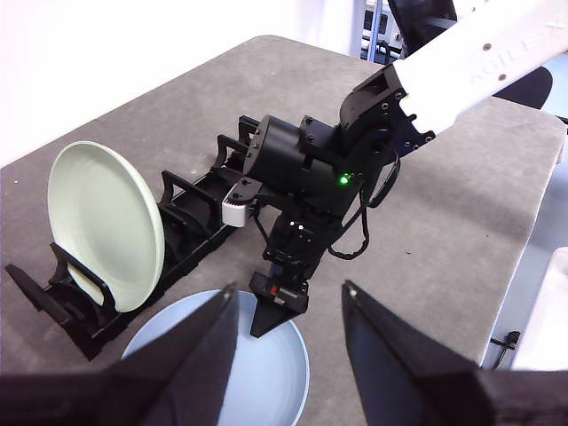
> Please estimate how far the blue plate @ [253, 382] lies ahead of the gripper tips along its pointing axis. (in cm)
about 22.7 cm
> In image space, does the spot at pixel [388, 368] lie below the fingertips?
yes
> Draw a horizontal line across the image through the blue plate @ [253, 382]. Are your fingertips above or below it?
above
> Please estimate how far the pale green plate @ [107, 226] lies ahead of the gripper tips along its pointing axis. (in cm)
about 33.3 cm
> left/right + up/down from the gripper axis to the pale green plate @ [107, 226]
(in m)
0.219 m to the left, 0.113 m down
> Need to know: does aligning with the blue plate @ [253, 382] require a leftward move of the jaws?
yes
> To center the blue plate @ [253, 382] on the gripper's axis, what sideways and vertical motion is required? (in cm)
4.0 cm to the left, 25.0 cm down
